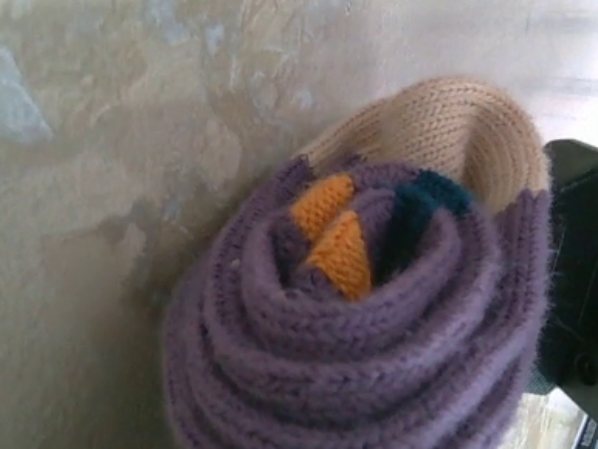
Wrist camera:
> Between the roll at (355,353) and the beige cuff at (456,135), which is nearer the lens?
roll
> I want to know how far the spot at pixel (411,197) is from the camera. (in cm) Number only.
8.1
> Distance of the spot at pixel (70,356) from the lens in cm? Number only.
8.0
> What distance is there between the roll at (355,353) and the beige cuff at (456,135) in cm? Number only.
4.3
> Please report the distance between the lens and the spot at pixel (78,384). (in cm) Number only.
8.2
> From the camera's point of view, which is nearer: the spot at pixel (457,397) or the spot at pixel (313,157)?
spot at pixel (457,397)
